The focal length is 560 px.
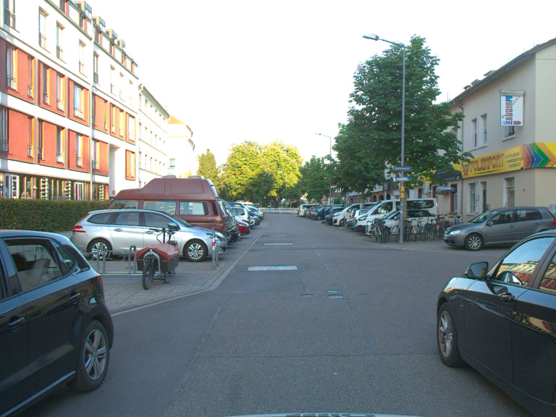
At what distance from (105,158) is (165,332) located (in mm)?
44566

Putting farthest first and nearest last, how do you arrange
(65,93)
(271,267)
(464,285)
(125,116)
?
(125,116)
(65,93)
(271,267)
(464,285)

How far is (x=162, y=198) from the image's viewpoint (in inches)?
754

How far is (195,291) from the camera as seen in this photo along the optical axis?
35.2 ft

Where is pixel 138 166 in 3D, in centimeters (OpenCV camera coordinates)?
(-1477, -419, 5991)

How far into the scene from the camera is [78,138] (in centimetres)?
4326

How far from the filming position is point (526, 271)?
4.42 meters

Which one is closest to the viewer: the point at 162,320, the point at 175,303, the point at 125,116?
the point at 162,320

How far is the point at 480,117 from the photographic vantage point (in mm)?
30818

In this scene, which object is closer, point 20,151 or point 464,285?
point 464,285

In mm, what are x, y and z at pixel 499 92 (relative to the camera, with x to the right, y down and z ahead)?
(11272, -5641, 28077)

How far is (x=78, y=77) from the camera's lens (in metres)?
42.7

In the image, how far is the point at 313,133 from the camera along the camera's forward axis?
55662 millimetres

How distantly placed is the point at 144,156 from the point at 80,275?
60346mm

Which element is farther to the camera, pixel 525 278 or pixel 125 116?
pixel 125 116

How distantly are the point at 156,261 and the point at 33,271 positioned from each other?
22.7 feet

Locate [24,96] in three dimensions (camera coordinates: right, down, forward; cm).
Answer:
(-1512, -637, 3417)

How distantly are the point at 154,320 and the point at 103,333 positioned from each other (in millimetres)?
2930

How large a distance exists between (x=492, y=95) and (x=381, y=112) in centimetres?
656

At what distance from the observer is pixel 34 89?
35.5m

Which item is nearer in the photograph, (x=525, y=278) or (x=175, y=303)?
(x=525, y=278)

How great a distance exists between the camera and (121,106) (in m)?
54.0

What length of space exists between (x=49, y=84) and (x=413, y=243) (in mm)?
26793
